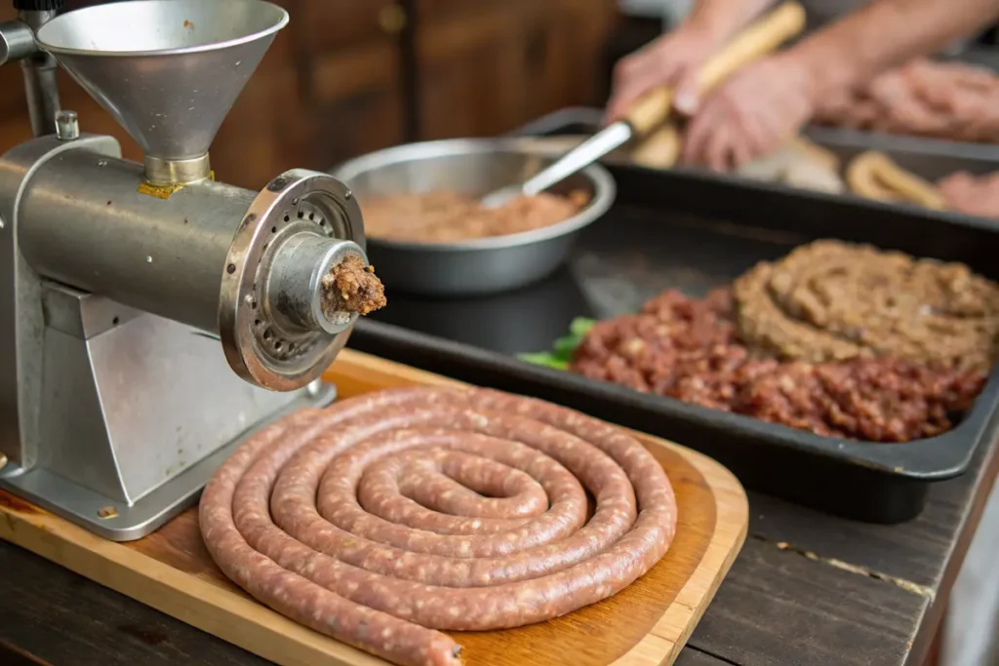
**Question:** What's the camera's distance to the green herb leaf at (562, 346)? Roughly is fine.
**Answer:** approx. 100 centimetres

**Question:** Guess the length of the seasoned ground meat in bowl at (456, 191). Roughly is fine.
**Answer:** approx. 18 centimetres

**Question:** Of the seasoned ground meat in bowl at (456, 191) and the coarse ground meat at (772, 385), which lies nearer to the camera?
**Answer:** the coarse ground meat

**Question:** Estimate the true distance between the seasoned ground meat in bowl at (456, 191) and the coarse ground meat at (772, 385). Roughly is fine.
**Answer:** approx. 37 centimetres

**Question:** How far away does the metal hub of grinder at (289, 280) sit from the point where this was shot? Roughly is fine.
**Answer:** approx. 73 centimetres

